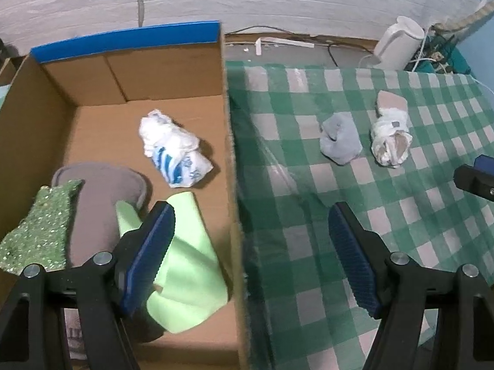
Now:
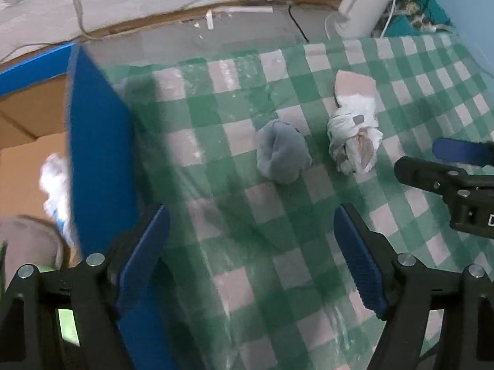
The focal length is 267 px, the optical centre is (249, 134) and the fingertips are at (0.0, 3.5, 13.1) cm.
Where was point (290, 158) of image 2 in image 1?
[349, 141]
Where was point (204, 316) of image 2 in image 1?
[272, 261]
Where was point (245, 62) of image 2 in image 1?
[313, 73]
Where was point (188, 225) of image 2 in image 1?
[268, 183]
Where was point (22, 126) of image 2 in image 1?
[120, 86]
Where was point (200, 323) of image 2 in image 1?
[268, 267]
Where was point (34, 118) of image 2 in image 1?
[134, 81]
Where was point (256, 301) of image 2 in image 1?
[314, 254]
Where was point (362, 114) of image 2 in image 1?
[398, 121]
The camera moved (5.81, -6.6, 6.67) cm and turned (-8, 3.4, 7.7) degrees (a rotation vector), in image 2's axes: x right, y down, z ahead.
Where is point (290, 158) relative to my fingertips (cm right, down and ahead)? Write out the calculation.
In image 1: (349, 141)
Lens distortion: small
Corrected for the turn = (349, 141) rotated by (8, -3.4, -7.7) degrees = (330, 92)
Parallax in y = 92 − 158 = -66 px
Pixels from centre = 92 − 134 = -42 px
Depth = (focal length × move down − pixels from centre × move ahead) ÷ parallax = (267 × (-6.6) − (-42) × 6.67) ÷ (-66) = (-1762.2 − (-280.14)) ÷ (-66) = -1482.06 ÷ (-66) = 22.5 cm
Right of the camera = (x − centre x) × depth ÷ focal length = (290 − 249) × 22.5 ÷ 267 = 3.5 cm
Down from the camera = (y − centre y) × depth ÷ focal length = (158 − 134) × 22.5 ÷ 267 = 2.0 cm
Offset = (right, down, depth) − fingertips = (3.5, 2.0, 22.5) − (0.0, 3.5, 13.1) = (3.5, -1.5, 9.4) cm
Between the fingers? no
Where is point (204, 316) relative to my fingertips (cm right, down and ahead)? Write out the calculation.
In image 1: (272, 261)
Lens distortion: too large to triangulate
Estimated depth ≈ 17.9 cm
Right of the camera ≈ -3.7 cm
Down from the camera ≈ 15.0 cm
Offset = (right, down, depth) − fingertips = (-3.7, 15.0, 17.9) − (0.0, 3.5, 13.1) = (-3.7, 11.5, 4.8) cm
Between the fingers? no
